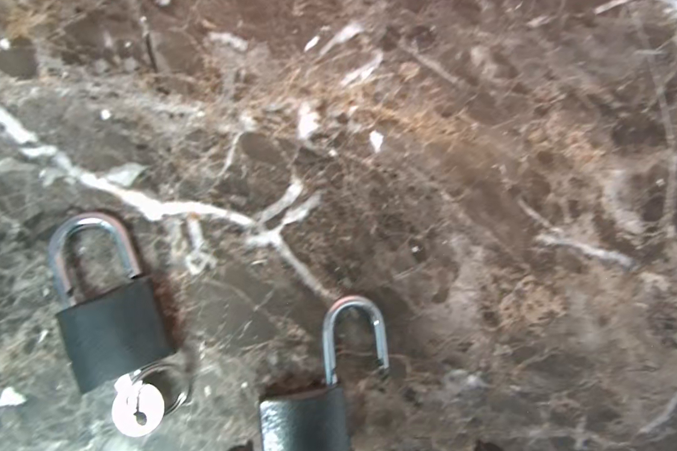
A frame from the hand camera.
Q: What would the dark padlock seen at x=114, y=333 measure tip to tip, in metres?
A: The estimated length of the dark padlock seen at x=114, y=333 is 0.057 metres.
